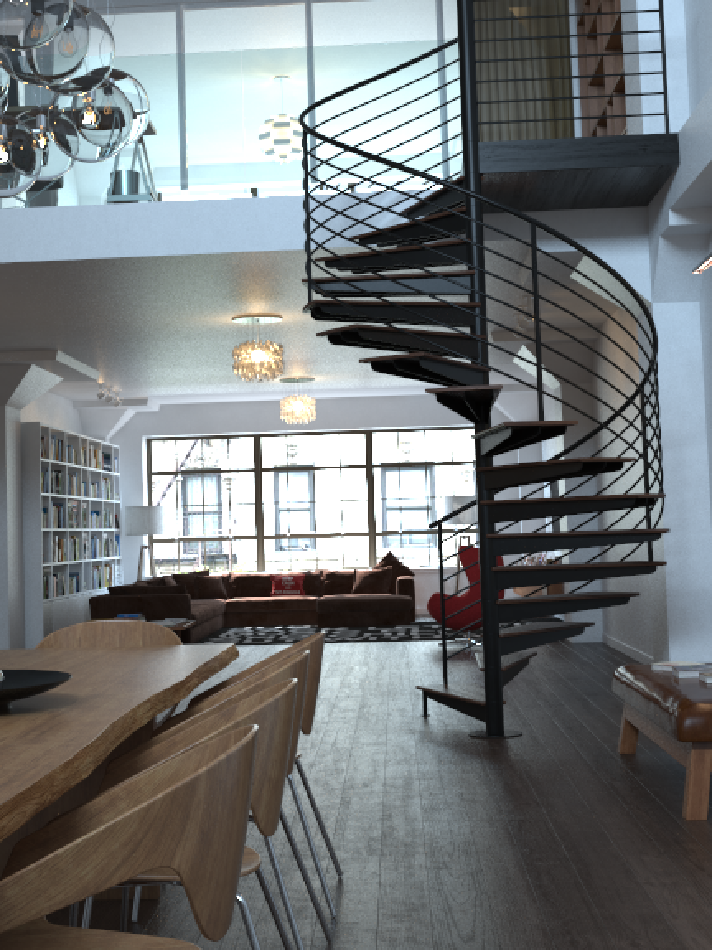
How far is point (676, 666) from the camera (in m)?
6.947
